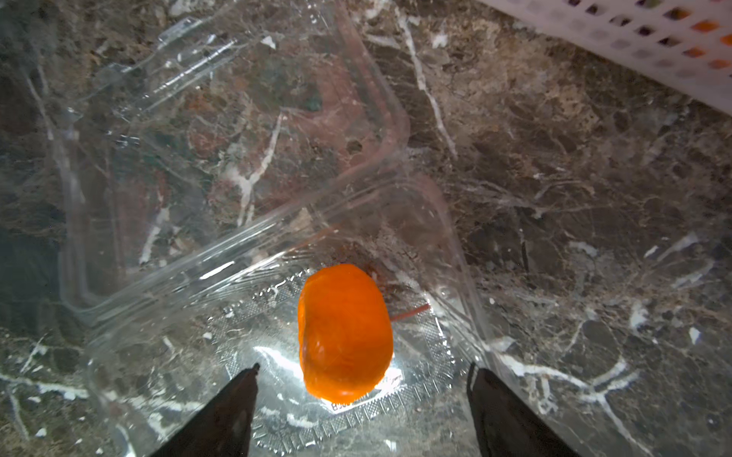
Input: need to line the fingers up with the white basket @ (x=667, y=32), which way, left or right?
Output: right
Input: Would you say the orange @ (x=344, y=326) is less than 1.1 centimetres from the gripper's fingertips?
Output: No
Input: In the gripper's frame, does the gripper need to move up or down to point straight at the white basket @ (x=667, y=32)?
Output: up
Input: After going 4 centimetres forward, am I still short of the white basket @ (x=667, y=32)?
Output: Yes
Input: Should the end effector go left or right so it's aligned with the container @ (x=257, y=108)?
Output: left
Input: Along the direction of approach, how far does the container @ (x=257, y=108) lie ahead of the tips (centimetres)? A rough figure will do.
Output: 11
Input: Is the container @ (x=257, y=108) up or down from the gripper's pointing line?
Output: up
